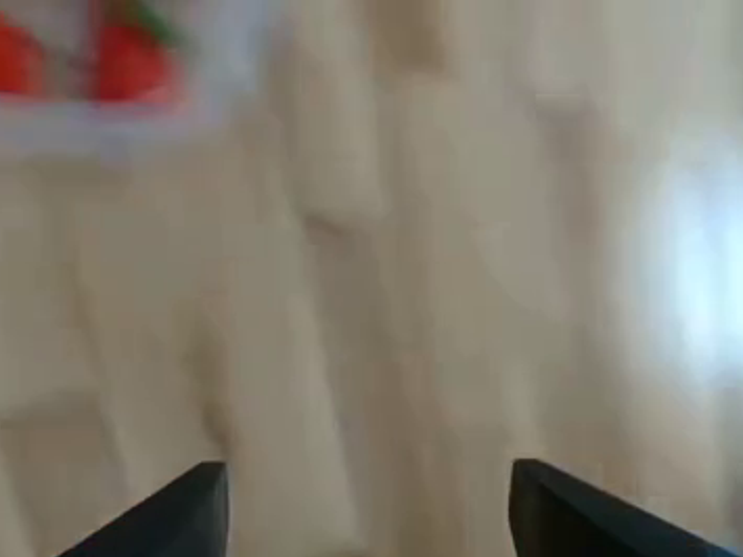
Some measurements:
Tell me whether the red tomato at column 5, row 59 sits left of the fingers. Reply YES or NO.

YES

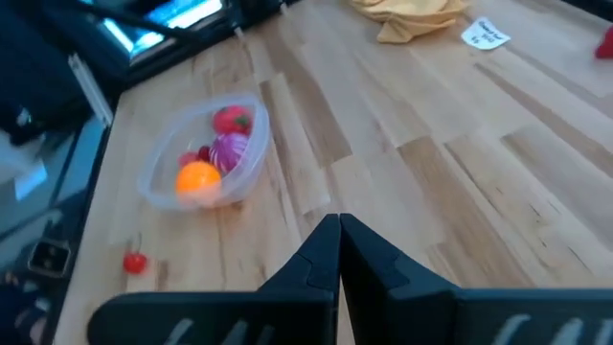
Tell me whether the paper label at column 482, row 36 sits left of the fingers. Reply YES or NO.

NO

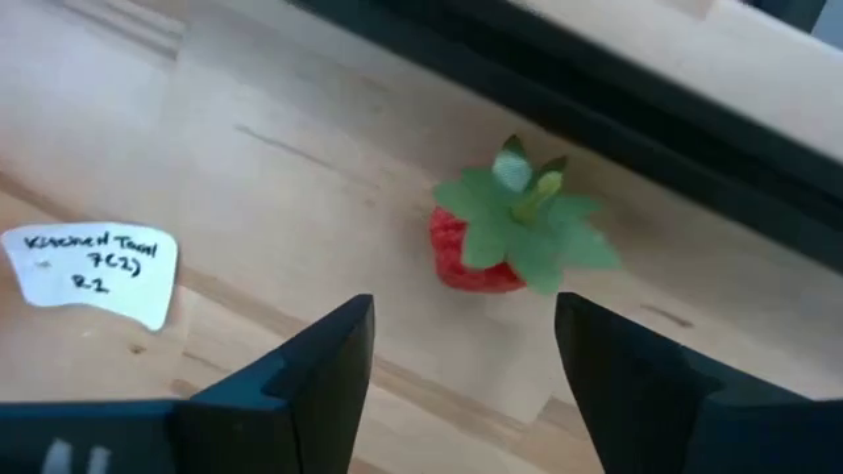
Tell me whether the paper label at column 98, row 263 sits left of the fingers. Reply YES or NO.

YES

